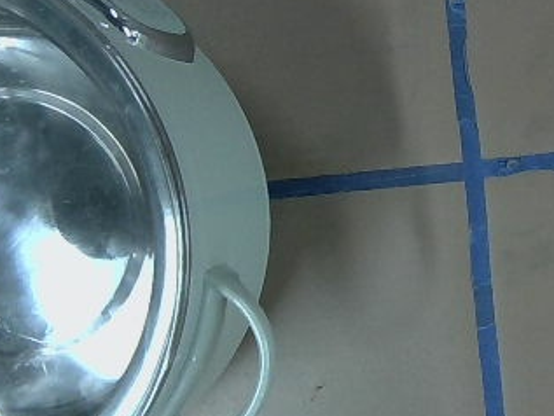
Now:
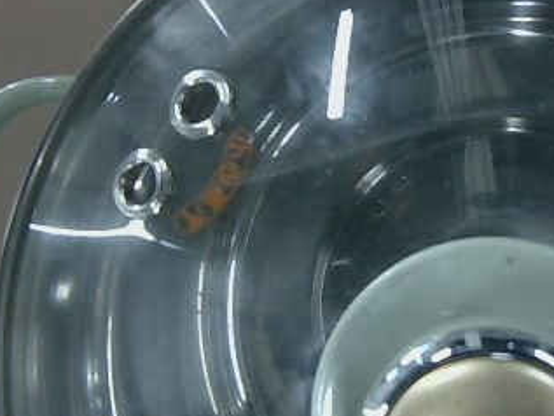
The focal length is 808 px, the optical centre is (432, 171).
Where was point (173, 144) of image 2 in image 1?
out of view
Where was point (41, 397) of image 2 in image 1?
out of view
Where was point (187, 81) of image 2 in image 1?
out of view
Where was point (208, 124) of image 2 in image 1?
out of view
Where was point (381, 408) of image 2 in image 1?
out of view
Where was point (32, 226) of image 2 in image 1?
out of view
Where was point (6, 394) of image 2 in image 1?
out of view
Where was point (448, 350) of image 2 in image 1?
out of view
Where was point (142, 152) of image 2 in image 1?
out of view
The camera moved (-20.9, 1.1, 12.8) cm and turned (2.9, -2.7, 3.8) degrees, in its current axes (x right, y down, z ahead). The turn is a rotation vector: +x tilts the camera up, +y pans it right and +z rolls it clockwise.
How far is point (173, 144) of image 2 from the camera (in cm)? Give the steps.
In image 1: out of view, so can't triangulate
Depth ≈ 21.9 cm
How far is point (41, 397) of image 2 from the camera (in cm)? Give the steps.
In image 1: out of view, so can't triangulate
Depth ≈ 19.8 cm
